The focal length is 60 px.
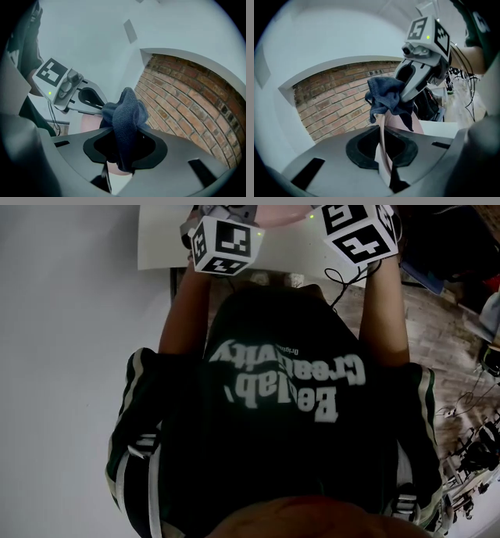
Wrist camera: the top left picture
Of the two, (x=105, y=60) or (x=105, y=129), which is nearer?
(x=105, y=129)

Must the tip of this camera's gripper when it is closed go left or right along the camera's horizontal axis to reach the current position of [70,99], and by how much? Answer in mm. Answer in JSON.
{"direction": "left", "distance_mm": 117}

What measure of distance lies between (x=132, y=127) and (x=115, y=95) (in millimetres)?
652

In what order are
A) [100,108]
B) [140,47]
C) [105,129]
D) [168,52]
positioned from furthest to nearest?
[140,47], [168,52], [100,108], [105,129]

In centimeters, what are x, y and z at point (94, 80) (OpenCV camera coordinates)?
(-31.6, -18.3, 56.4)

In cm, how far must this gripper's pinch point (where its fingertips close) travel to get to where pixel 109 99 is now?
64.9

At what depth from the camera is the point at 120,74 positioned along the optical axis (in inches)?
23.61

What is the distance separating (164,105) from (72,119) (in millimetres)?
1123

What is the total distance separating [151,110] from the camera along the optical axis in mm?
482

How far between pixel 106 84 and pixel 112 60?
25.8cm

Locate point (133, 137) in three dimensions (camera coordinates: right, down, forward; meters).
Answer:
(0.014, 0.063, 0.082)

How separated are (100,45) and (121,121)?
69.8 centimetres

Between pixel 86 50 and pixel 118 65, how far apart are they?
1.191ft

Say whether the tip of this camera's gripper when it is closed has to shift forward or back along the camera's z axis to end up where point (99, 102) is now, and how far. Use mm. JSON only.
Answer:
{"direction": "forward", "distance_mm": 49}

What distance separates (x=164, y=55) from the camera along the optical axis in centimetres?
39.8

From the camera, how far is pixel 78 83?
0.402 ft

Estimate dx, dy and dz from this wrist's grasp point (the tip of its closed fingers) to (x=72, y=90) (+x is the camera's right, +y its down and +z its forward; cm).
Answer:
(-11.5, -6.9, 0.3)

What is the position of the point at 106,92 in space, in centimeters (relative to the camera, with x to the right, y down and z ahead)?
(-20.7, -5.8, 66.9)

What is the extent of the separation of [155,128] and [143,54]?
719mm

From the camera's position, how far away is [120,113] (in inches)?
3.57

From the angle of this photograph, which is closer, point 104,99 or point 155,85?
point 104,99

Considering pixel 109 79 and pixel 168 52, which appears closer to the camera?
pixel 168 52

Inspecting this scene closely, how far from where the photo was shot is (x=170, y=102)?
35.6 cm

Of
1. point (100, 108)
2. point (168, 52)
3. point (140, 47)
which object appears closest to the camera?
point (100, 108)

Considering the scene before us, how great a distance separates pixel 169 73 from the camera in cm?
37.1

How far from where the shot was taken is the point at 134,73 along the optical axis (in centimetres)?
62.3

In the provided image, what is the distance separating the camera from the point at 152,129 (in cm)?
8.2
